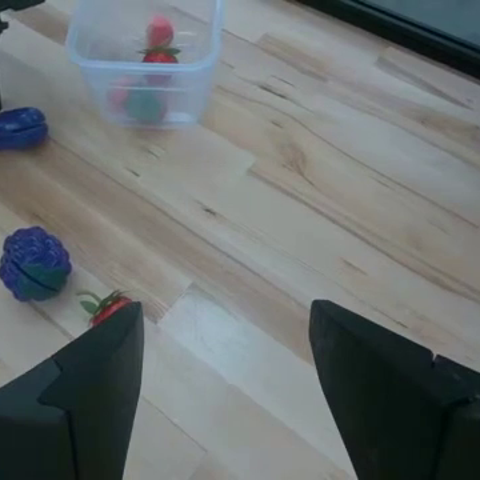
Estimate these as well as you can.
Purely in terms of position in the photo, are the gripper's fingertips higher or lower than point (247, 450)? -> The gripper's fingertips are higher in the photo.
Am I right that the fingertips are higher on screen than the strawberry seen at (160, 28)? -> No.
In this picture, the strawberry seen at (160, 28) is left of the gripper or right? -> Left, as far as I can tell.
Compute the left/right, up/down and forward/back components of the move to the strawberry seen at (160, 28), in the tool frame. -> It's 4.0 cm left, 10.7 cm up and 41.0 cm forward in the gripper's frame.
